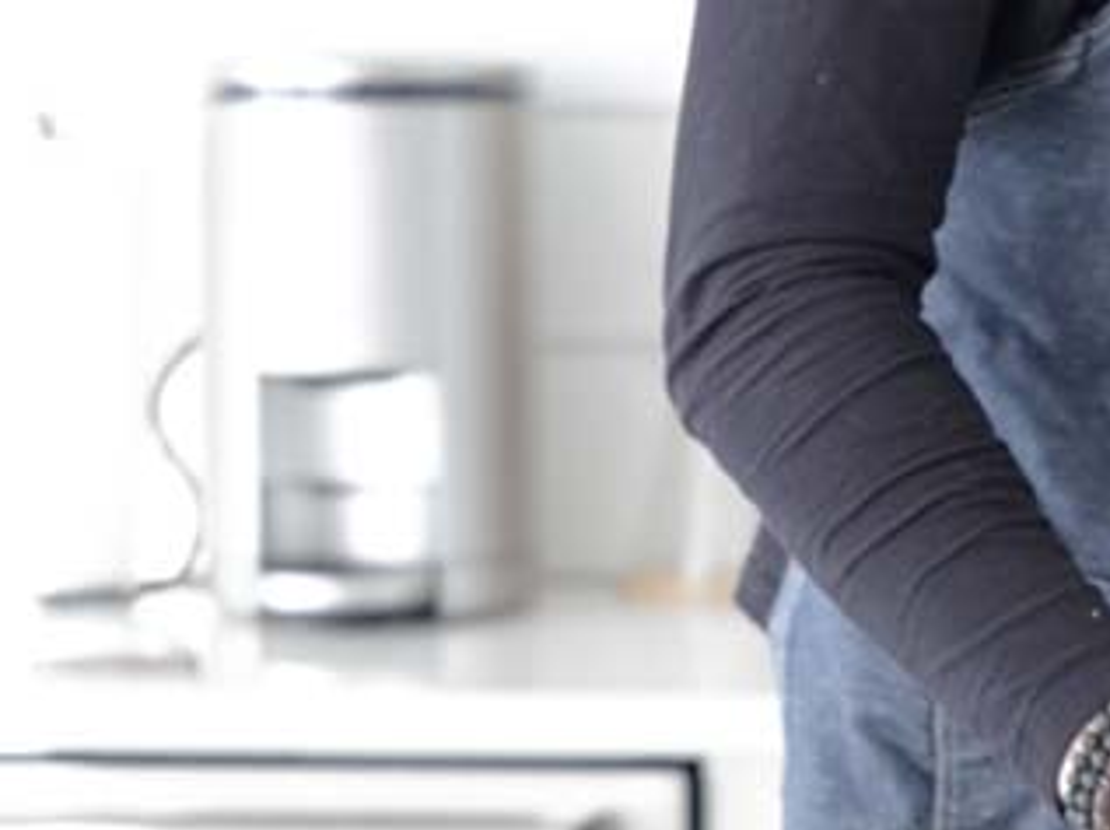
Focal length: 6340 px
Prompt: Actual length of the coffee maker at (365, 337), please. Give it in metres.
Response: 0.34 m

Prompt: 0.35 m of clearance, enough for the coffee maker at (365, 337)?
Response: yes

Prompt: Need depth of the coffee maker at (365, 337) from the camera. Give it in metres.
Response: 3.92 m

